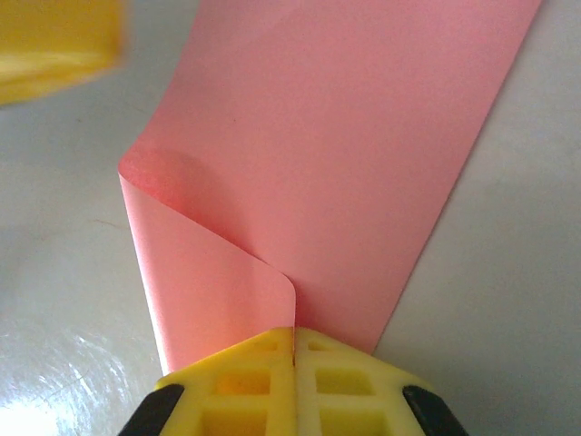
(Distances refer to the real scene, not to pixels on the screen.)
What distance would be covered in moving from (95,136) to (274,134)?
8.8cm

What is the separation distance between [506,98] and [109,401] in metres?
0.163

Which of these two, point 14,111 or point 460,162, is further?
point 14,111

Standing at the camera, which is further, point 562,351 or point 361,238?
point 361,238

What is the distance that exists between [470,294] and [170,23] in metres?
0.129

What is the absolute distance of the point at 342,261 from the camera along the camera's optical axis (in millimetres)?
92

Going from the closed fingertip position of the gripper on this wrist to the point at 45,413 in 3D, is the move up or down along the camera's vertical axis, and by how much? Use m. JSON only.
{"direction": "down", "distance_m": 0.054}

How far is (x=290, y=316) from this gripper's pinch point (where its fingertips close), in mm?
8

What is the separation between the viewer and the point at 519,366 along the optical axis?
0.072m

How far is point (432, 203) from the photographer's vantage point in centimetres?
8.1

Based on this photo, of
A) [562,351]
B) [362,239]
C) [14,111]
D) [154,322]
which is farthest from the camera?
[14,111]

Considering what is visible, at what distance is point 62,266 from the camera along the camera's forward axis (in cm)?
15.6

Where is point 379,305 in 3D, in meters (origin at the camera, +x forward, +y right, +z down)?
(0.087, 0.022, 0.021)

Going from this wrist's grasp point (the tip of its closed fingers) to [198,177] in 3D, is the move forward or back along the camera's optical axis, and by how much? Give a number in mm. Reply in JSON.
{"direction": "forward", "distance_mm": 23}

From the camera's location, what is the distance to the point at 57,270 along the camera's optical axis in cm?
15.8

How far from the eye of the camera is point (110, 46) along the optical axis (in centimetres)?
7.0

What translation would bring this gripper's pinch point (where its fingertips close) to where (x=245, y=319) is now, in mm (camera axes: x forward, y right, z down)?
(10, -14, -4)

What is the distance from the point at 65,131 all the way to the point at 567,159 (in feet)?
0.590

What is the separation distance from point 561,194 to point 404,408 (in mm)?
51

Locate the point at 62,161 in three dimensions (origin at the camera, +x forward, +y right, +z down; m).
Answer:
(0.159, -0.102, -0.025)

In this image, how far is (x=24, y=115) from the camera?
0.176 meters

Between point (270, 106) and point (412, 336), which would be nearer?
point (412, 336)

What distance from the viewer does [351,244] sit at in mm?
91

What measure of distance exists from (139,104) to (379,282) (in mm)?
108

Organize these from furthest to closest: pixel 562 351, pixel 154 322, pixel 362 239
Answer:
pixel 154 322
pixel 362 239
pixel 562 351

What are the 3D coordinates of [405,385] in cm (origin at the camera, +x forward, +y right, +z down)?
(6.4, 2.1, 3.0)

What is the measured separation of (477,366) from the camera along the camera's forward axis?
0.076 m
